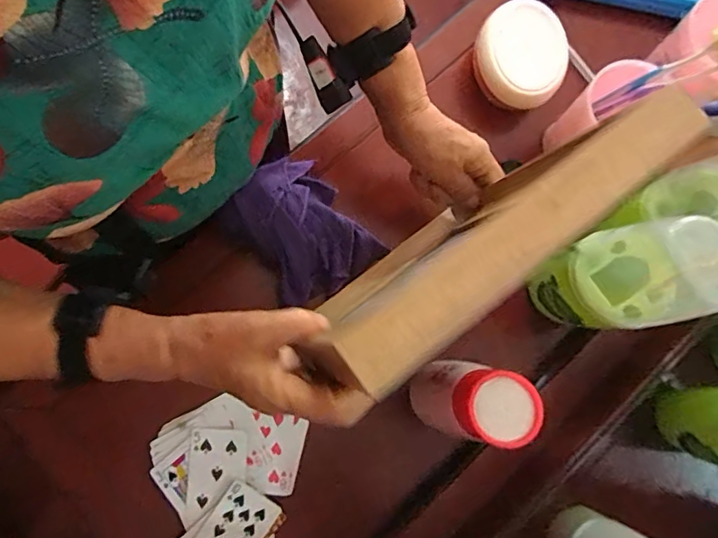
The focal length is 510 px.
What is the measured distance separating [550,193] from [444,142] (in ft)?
0.67

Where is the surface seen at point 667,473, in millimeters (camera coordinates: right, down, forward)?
(307, 209, 607)

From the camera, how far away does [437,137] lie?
488 mm

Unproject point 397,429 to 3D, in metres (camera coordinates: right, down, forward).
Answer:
(0.035, 0.175, 0.584)

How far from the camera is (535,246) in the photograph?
291 mm

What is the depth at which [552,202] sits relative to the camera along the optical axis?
0.30m

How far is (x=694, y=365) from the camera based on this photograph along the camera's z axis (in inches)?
24.53

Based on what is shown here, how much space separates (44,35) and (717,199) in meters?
0.58

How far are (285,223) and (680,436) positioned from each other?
439mm

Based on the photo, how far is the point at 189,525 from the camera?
48.8 centimetres

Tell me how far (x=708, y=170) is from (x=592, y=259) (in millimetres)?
122

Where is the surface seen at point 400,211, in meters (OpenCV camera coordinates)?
(0.043, -0.068, 0.611)

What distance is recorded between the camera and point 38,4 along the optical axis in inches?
7.32

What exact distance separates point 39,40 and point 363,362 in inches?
8.21

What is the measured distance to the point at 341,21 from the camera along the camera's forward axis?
0.44 m

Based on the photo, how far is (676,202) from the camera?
1.729 feet

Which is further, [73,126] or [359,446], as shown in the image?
[359,446]

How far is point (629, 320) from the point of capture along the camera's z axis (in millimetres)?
501

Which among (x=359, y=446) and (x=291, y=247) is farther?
(x=359, y=446)

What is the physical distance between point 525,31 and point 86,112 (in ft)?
1.72

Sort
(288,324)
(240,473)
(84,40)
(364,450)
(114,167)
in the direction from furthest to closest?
(364,450) > (240,473) > (288,324) > (114,167) > (84,40)

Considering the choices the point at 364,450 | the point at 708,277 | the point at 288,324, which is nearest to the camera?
the point at 288,324
